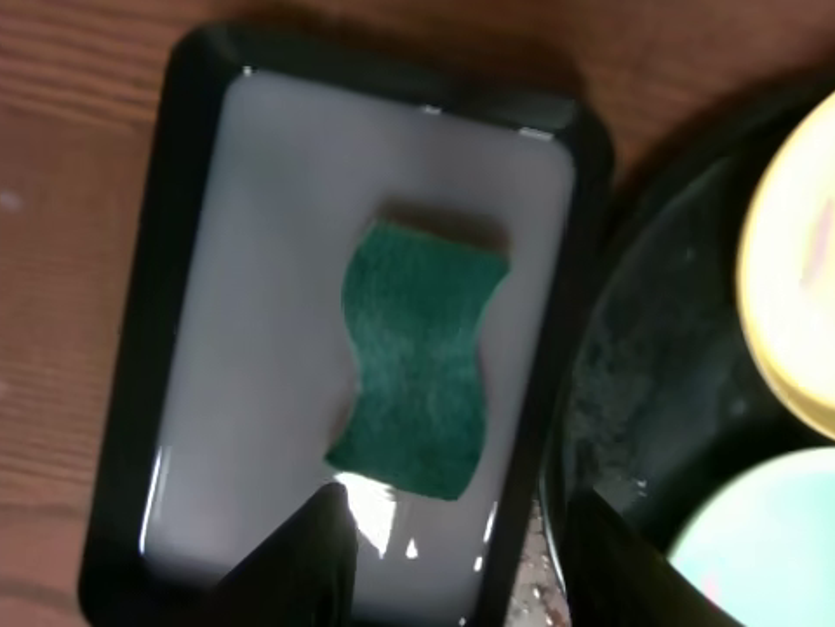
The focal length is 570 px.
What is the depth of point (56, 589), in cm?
28.3
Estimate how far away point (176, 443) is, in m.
0.274
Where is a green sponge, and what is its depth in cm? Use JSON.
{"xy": [420, 357], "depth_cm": 24.8}
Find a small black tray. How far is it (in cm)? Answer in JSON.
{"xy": [164, 260], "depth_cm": 24.7}
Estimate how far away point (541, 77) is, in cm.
27.0
